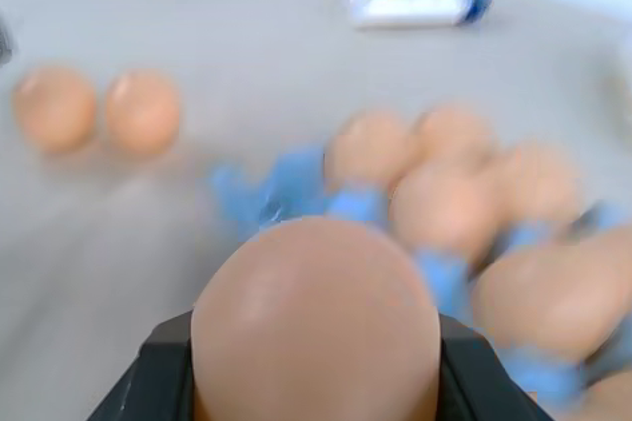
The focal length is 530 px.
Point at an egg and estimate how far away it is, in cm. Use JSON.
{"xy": [317, 330], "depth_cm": 6.9}
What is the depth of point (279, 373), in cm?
6.8
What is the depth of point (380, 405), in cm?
6.8
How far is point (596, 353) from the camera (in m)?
0.155
